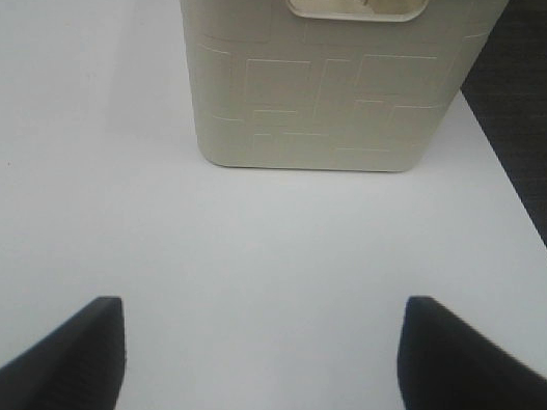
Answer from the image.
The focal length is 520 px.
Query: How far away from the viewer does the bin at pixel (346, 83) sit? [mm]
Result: 343mm
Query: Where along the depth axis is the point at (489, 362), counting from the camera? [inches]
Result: 3.5in
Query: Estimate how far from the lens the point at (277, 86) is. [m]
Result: 0.344m
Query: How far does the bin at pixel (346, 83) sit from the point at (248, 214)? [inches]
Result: 4.8in
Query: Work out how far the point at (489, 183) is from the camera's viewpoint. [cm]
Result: 44.8cm
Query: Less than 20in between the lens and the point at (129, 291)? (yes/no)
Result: yes
